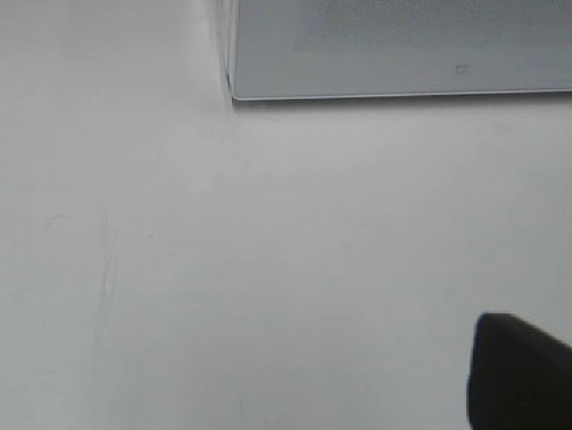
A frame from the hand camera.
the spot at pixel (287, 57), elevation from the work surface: 6 centimetres
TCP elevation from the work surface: 26 centimetres
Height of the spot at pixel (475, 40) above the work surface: 6 centimetres
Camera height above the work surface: 37 centimetres
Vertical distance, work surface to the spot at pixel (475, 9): 9 centimetres
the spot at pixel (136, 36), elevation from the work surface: 0 centimetres
